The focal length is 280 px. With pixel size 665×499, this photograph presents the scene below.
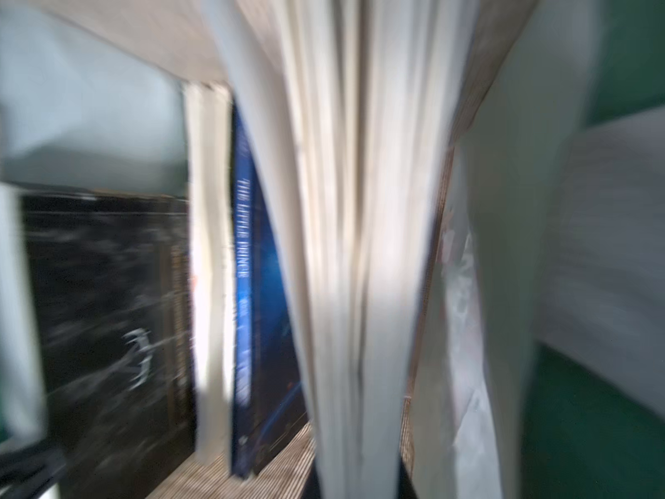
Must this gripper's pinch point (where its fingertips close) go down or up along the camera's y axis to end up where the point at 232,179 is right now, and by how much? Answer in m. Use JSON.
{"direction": "up", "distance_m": 0.086}

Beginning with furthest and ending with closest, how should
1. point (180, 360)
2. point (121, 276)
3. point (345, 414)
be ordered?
point (180, 360)
point (121, 276)
point (345, 414)

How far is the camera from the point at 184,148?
165 mm

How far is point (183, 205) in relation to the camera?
154 mm

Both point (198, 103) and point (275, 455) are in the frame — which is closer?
point (198, 103)

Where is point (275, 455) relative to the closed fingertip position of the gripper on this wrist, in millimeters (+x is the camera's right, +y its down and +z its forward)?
(-41, 65, 77)

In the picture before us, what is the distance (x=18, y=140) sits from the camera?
0.374 ft

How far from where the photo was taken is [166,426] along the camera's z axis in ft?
0.512

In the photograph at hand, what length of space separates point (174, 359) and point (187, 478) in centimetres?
6.9

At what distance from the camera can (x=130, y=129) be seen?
0.467 ft

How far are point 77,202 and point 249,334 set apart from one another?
0.088m

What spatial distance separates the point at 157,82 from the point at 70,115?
39 millimetres

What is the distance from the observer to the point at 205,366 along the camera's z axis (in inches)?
6.47

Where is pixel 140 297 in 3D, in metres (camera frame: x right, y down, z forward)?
(-0.090, 0.021, 0.138)

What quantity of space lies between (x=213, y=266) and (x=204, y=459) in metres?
0.112

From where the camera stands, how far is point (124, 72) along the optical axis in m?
0.131

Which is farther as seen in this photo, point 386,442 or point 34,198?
point 34,198

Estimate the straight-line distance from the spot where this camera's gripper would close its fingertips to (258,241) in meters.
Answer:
0.089

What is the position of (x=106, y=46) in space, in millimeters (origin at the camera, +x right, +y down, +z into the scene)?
(-91, -77, 121)

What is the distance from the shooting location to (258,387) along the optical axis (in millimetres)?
160

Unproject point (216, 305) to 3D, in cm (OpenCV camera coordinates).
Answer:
(-6.5, 3.0, 16.2)

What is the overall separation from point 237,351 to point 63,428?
0.067 m

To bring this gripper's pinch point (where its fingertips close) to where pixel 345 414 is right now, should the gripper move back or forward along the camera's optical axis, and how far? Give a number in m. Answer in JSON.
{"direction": "back", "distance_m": 0.033}

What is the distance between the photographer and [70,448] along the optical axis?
0.365 feet

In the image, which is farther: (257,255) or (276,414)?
(276,414)

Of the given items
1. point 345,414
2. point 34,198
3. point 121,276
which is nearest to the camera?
point 345,414

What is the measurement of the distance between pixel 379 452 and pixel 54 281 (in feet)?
0.411
